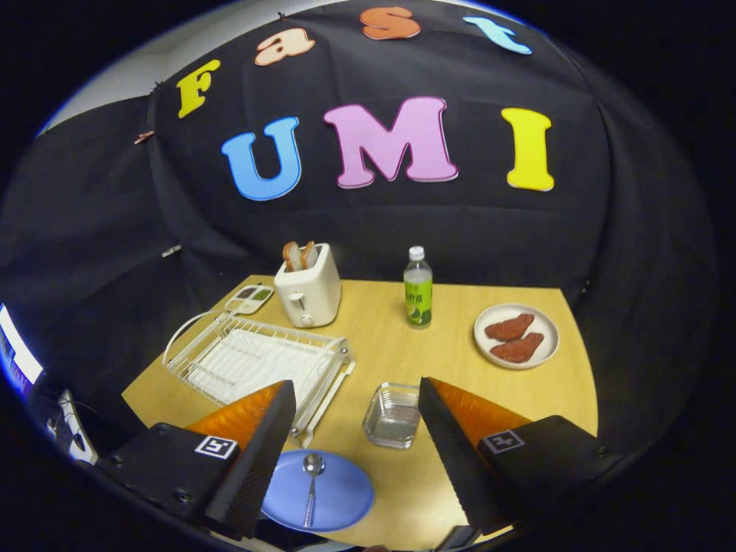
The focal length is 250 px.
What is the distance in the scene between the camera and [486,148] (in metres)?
0.54

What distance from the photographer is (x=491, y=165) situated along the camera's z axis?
0.56m

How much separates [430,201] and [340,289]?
0.38m

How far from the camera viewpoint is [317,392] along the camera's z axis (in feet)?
1.30

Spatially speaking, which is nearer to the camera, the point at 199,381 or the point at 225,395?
the point at 225,395

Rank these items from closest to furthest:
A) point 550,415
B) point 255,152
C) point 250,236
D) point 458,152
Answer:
point 550,415 < point 458,152 < point 255,152 < point 250,236

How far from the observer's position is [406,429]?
0.31 metres

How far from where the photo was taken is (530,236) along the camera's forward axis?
2.111 feet

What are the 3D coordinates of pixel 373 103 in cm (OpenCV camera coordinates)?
(2.1, -54.0, 52.9)

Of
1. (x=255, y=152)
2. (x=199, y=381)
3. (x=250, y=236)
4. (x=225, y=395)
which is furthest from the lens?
(x=250, y=236)

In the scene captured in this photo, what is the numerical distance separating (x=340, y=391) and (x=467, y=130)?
2.528ft

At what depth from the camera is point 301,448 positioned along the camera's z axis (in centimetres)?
31.2

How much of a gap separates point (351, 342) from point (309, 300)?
0.477ft

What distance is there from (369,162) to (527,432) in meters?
0.72

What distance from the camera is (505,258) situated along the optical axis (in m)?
0.70

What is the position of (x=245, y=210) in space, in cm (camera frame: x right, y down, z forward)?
(-44.3, -28.0, 81.4)

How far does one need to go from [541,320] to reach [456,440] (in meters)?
0.53

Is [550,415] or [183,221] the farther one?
[183,221]

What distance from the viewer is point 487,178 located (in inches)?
23.00

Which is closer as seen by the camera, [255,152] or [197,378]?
[197,378]

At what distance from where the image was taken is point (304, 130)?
61.0cm

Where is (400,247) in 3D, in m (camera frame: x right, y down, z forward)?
(0.100, -0.102, 0.763)

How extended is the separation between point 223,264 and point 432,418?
45.02 inches
